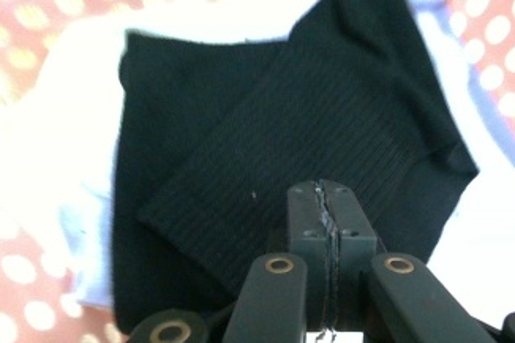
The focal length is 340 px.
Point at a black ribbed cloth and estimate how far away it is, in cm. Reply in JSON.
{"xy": [253, 119], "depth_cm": 14.0}
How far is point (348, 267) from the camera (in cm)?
8.0
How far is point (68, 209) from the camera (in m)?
0.13
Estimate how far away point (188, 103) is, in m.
0.14
